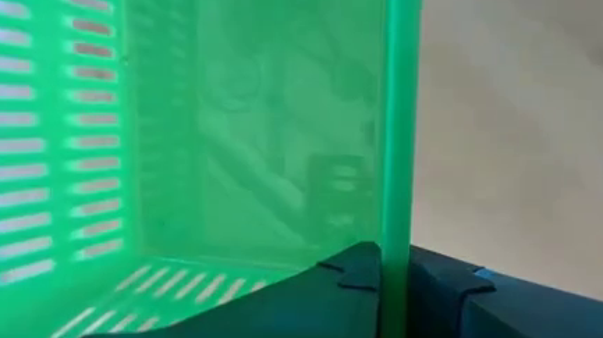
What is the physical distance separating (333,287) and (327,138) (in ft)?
0.429

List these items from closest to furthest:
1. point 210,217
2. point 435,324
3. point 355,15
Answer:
point 435,324
point 355,15
point 210,217

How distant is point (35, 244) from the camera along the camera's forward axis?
0.183m

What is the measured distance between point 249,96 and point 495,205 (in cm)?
14.4

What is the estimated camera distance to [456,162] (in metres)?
0.248

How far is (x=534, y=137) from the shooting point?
0.755ft

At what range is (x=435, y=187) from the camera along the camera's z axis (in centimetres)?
25.4

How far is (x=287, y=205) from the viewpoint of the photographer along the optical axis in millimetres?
206

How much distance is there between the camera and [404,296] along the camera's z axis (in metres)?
0.087

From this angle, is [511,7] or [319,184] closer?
[319,184]

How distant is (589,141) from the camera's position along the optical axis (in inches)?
8.61

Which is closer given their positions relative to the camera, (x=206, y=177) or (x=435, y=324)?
(x=435, y=324)

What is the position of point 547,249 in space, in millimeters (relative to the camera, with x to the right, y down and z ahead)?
(133, 43, 229)

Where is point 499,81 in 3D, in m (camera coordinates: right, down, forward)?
(0.107, -0.048, 0.237)

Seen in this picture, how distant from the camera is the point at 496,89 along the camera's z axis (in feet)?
0.780

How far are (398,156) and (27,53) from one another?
0.156 metres

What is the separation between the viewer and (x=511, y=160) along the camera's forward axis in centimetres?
23.5

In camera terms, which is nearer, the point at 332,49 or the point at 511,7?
the point at 332,49

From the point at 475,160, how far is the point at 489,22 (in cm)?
7.5

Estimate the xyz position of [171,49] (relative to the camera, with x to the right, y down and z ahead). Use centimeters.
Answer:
(-5.9, -5.5, 21.5)

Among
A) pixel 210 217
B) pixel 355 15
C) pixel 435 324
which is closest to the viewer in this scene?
pixel 435 324

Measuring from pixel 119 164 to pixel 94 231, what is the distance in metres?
0.032

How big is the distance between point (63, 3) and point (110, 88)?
0.125ft
